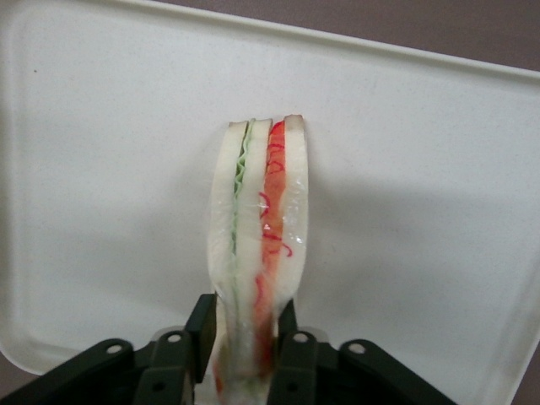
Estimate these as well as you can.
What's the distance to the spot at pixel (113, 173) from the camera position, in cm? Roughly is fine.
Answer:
22 centimetres
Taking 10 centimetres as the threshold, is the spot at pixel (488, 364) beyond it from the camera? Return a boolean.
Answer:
true
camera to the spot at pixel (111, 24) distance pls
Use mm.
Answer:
194 millimetres
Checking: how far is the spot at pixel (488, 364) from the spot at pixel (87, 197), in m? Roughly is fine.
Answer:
0.31 metres
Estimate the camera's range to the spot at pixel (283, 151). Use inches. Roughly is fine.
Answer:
7 inches
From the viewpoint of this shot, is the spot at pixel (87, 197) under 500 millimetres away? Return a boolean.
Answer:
true
